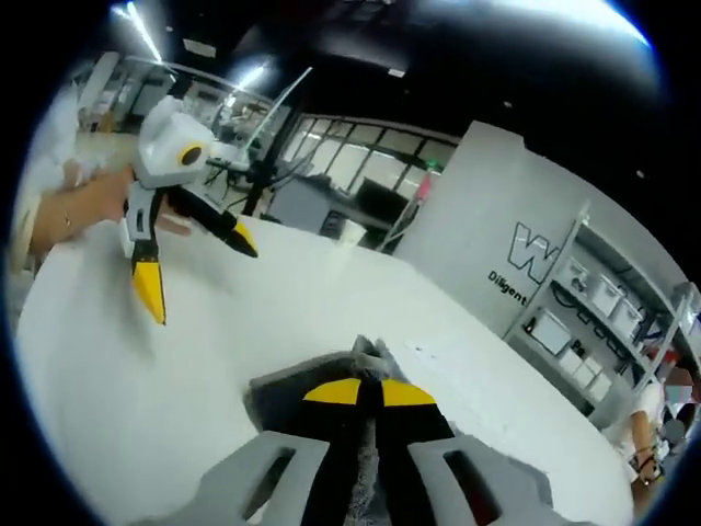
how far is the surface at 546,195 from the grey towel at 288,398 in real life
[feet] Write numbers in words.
ten feet
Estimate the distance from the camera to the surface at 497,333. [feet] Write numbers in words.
seven feet
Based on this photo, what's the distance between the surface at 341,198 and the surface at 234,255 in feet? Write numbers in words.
seven feet
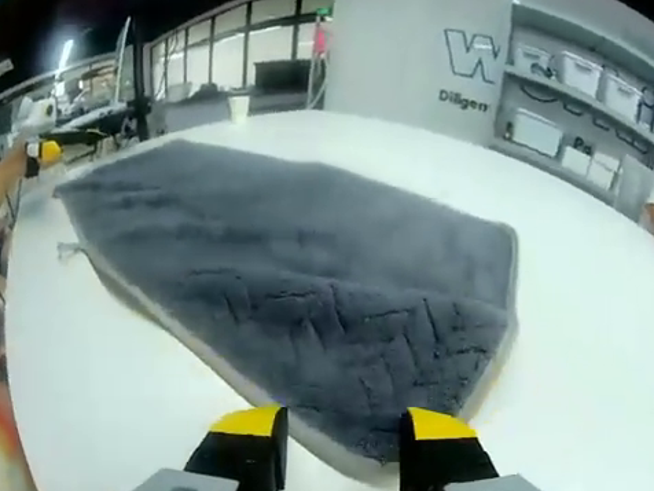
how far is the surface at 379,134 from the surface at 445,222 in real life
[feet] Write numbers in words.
two feet
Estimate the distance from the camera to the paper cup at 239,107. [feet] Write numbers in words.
three feet
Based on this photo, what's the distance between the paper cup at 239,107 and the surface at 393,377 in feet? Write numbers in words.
three feet
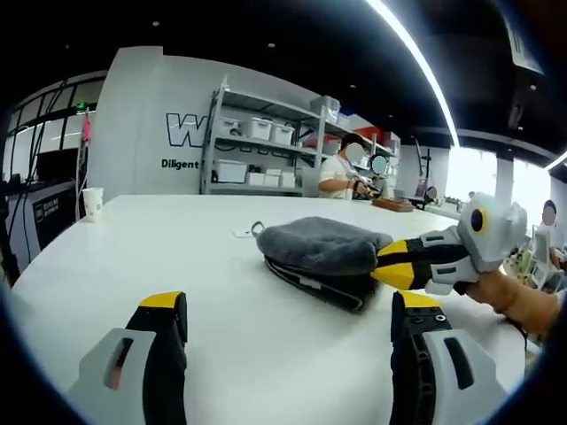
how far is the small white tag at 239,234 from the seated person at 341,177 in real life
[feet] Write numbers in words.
four feet
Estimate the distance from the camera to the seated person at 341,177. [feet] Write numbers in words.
five feet
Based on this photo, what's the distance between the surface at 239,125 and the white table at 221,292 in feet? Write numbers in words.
eight feet
